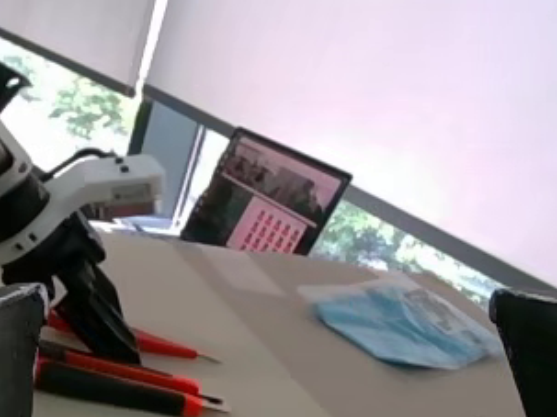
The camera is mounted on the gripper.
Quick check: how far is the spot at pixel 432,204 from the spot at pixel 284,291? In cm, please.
~47.8 centimetres
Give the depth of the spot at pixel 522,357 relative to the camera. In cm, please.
~9.7 centimetres
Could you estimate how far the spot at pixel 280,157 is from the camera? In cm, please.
~117.5 centimetres
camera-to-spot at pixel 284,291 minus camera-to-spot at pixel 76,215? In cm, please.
~29.4 centimetres
